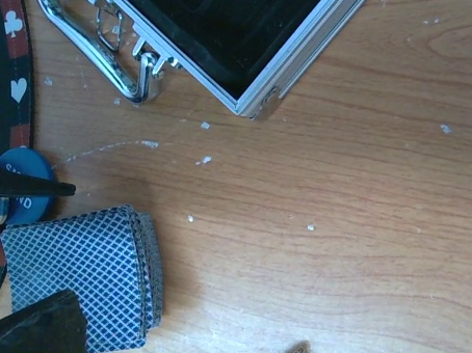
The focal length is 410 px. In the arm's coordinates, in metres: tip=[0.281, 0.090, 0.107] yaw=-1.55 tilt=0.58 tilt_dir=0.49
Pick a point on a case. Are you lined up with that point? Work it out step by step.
Case: pixel (219, 7)
Spot straight below the gripper: (346, 251)
Gap right in the image: about -0.055 m
Gap up in the image: about 0.115 m
Image right, in the arm's axes = (cos(yaw), sin(yaw)) = (cos(-1.55), sin(-1.55)) = (0.021, -1.000)
Image up, in the arm's axes = (-sin(yaw), cos(yaw)) = (1.000, 0.021)
Move = gap right * image right + gap up * image up = -0.055 * (0.021, -1.000) + 0.115 * (1.000, 0.021) = (0.114, 0.057) m
Goal = tip + move = (0.281, 0.090) + (0.114, 0.057) = (0.395, 0.147) m
Length of the move = sqrt(0.114^2 + 0.057^2) = 0.127 m
Lined up (within 0.02 m)? 0.127 >= 0.02, so no
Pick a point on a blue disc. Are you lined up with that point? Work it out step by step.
Blue disc: pixel (21, 160)
Spot straight below the gripper: (346, 251)
Gap right in the image: about -0.190 m
Gap up in the image: about 0.048 m
Image right, in the arm's axes = (cos(yaw), sin(yaw)) = (cos(-1.55), sin(-1.55)) = (0.021, -1.000)
Image up, in the arm's axes = (-sin(yaw), cos(yaw)) = (1.000, 0.021)
Move = gap right * image right + gap up * image up = -0.190 * (0.021, -1.000) + 0.048 * (1.000, 0.021) = (0.044, 0.191) m
Goal = tip + move = (0.281, 0.090) + (0.044, 0.191) = (0.325, 0.281) m
Length of the move = sqrt(0.044^2 + 0.191^2) = 0.196 m
Lined up (within 0.02 m)? 0.196 >= 0.02, so no
